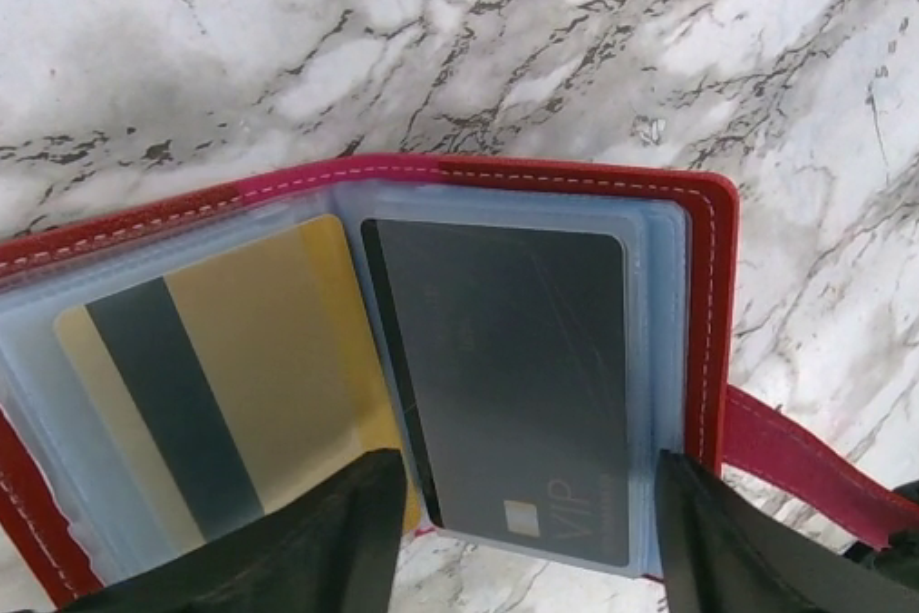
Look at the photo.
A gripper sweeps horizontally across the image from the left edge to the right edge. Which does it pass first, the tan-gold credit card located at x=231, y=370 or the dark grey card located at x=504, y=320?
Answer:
The tan-gold credit card.
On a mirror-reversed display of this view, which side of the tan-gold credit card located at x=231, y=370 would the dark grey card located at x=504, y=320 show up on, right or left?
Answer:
Left.
